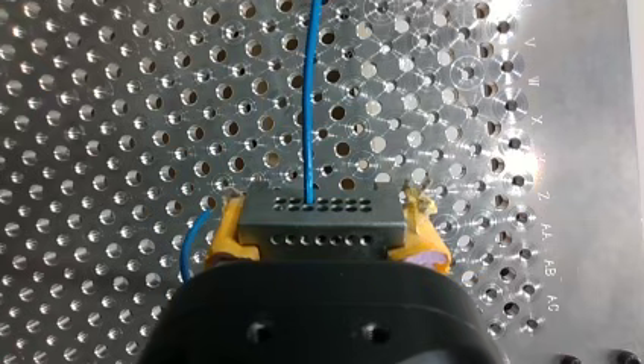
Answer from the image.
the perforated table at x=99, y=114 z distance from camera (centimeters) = 26
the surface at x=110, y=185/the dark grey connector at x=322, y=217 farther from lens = surface at x=110, y=185
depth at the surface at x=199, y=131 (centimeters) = 26
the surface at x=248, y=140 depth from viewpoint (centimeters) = 26
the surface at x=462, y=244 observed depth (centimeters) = 25
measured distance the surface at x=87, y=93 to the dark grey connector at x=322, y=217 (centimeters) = 20
